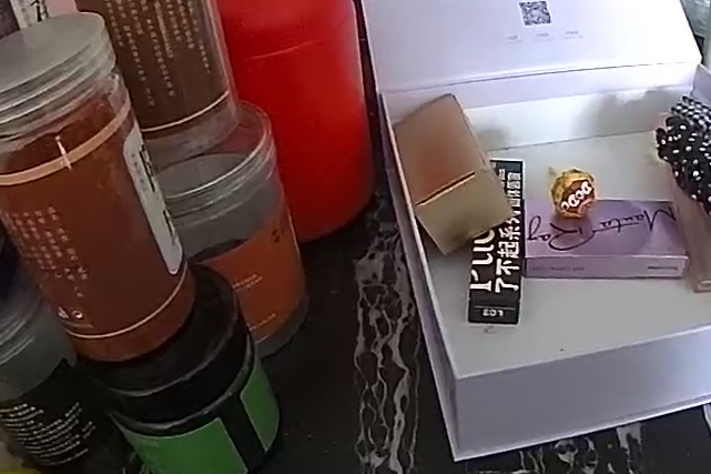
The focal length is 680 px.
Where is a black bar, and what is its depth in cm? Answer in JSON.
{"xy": [495, 259], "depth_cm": 35.0}
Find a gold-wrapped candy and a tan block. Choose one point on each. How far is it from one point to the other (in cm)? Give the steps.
Gold-wrapped candy: at (570, 191), depth: about 35.7 cm
Tan block: at (450, 180), depth: about 34.2 cm
Gap across the image: about 6.4 cm
Depth gap = 35.7 - 34.2 = 1.5 cm
Distance = sqrt(gap across the image^2 + depth gap^2) = sqrt(6.4^2 + 1.5^2) = 6.6 cm
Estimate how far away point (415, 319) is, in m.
0.354
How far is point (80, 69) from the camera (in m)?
0.175
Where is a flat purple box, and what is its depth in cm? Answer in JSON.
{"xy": [606, 241], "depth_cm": 36.1}
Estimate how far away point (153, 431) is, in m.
0.247
